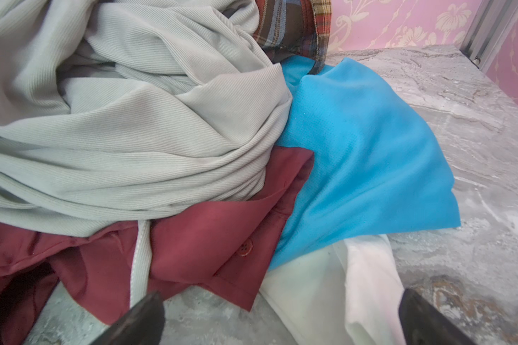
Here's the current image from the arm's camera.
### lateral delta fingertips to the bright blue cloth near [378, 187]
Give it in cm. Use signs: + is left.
-6.9

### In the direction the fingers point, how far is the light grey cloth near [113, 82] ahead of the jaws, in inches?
3.8

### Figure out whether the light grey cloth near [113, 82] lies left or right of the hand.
left

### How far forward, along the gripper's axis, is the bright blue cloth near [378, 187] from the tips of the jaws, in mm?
77

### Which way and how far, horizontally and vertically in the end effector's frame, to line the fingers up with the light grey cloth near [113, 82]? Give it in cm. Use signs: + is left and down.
[10.2, -6.4]

